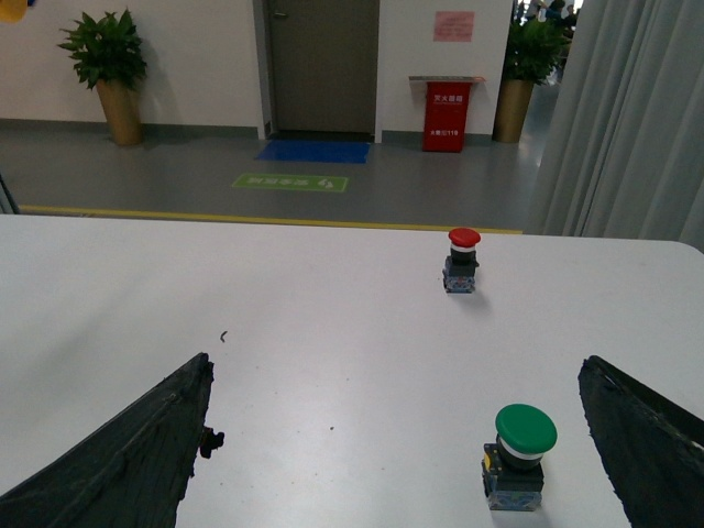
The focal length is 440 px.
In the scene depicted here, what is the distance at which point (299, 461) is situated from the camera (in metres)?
0.336

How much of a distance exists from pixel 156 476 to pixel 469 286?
1.593 feet

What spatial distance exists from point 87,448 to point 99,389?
39.0cm

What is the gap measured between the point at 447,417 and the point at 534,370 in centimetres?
11.2

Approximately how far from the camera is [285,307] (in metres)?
0.512

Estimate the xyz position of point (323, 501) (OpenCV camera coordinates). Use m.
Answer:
(-0.020, 0.165, 0.309)

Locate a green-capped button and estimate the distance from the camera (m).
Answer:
(517, 451), 0.268 m

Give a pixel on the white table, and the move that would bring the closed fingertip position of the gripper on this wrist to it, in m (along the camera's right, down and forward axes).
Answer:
(331,364), offset (-0.029, 0.072, 0.330)

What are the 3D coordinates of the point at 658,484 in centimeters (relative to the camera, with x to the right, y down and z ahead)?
(5.3, 3.8, 7.5)

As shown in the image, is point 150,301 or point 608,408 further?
point 150,301

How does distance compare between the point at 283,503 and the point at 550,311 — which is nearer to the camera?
the point at 283,503

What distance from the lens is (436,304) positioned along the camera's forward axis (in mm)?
518

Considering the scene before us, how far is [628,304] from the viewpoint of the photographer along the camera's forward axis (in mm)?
521

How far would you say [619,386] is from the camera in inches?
3.32

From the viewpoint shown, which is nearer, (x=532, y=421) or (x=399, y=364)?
(x=532, y=421)

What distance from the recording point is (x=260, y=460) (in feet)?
1.102

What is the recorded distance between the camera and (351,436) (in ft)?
1.170

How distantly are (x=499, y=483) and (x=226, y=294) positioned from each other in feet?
1.213

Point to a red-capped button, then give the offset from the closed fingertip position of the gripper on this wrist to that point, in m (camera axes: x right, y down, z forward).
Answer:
[462, 261], offset (0.121, -0.031, 0.415)

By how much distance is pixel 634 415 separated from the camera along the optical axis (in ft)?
0.261
